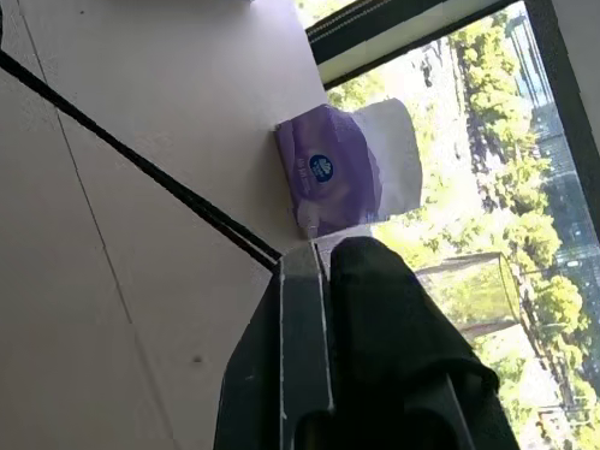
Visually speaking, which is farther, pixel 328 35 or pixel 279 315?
pixel 328 35

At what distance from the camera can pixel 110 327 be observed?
0.861 feet

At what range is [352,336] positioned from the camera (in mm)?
64

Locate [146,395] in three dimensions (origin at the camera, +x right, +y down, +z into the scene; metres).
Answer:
(-0.088, 0.098, 0.269)

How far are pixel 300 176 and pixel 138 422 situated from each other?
0.263 metres

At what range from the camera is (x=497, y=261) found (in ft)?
1.264

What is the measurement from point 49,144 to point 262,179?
0.211 metres

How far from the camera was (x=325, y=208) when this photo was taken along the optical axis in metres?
0.440

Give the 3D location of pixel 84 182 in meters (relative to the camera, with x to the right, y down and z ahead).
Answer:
(-0.126, -0.025, 0.273)

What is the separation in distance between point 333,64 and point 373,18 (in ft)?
0.369

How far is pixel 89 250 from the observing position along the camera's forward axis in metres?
0.264

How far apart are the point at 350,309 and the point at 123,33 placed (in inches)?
13.08

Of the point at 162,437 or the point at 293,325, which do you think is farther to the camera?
the point at 162,437

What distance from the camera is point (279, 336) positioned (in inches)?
2.51

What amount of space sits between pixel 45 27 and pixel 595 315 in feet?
3.545

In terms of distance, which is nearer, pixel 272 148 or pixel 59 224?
pixel 59 224

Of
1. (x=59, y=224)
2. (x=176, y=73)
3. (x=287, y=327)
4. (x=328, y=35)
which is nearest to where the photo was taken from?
(x=287, y=327)

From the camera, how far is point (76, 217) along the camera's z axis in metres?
0.263

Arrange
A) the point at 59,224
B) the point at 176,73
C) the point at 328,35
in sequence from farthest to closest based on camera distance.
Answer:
the point at 328,35 → the point at 176,73 → the point at 59,224

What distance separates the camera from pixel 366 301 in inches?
2.66

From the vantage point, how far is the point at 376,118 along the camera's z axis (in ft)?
1.455

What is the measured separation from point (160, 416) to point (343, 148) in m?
0.273

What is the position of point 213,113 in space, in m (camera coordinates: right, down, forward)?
(-0.074, -0.096, 0.405)
